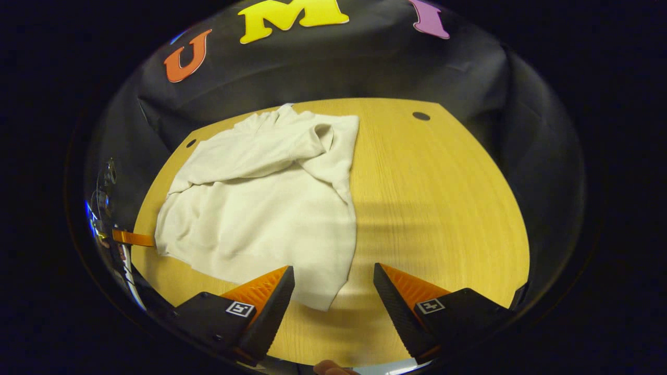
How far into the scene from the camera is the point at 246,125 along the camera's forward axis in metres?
0.46

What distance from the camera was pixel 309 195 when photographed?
0.26 meters

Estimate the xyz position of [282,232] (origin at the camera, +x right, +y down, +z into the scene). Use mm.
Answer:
(-74, 66, 220)

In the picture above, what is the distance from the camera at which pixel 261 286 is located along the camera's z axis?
0.10 m

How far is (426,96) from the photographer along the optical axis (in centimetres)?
46.4

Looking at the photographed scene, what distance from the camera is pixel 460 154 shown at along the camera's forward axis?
299 mm

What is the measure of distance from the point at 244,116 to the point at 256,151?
12.81 inches

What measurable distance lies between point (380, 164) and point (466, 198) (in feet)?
0.59

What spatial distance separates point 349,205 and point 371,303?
0.15 m

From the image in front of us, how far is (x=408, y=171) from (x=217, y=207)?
1.180 ft

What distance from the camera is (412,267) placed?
0.18 m

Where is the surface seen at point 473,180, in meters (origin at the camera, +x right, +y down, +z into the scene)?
(0.281, -0.025, 0.251)

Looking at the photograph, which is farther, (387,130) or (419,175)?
(387,130)

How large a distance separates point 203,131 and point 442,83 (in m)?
1.02

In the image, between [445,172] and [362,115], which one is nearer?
[445,172]

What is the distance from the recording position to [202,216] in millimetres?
236

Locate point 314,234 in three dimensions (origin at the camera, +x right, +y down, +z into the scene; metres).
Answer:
(-0.027, 0.066, 0.216)

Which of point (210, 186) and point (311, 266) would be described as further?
point (210, 186)

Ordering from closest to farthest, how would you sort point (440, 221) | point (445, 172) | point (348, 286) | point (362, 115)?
point (348, 286)
point (440, 221)
point (445, 172)
point (362, 115)

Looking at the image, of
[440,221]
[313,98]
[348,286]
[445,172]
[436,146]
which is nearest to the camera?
[348,286]

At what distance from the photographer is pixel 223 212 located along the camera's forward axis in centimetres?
24.8

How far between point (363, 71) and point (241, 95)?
0.46m

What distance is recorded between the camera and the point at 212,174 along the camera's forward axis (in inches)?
12.11
